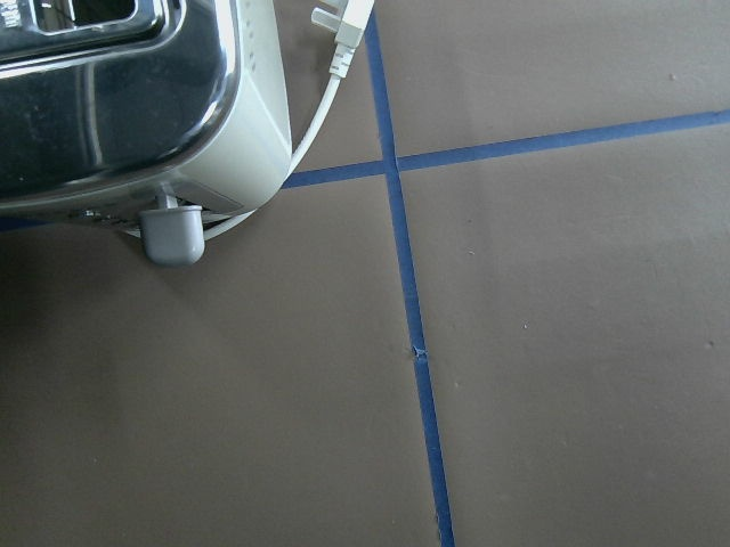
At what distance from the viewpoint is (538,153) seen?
371 mm

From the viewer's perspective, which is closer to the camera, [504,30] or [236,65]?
[236,65]

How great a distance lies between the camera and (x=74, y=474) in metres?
0.369

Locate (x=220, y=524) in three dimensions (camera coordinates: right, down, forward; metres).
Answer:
(-0.101, 0.174, 0.371)

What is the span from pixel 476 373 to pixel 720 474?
0.621 ft

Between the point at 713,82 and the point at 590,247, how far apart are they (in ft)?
0.479

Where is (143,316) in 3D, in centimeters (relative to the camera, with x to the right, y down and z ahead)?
(-15.5, 2.8, 36.9)

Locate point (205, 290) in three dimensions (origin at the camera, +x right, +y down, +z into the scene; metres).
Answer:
(-0.111, 0.009, 0.370)

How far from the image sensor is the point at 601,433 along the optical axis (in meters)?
0.374

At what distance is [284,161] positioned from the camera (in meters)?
0.328

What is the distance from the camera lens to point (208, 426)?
37.1 cm

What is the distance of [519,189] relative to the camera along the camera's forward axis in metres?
0.372

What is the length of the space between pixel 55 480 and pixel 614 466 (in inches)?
15.45

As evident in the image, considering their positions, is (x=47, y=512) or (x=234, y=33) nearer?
(x=234, y=33)

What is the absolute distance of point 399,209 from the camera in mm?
371

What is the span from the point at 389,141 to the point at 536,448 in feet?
0.784

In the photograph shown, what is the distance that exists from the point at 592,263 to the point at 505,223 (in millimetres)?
67

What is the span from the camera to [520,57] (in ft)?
1.216

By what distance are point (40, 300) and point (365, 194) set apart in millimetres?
238

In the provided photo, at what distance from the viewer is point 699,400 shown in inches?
14.74

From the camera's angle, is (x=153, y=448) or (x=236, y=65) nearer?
(x=236, y=65)
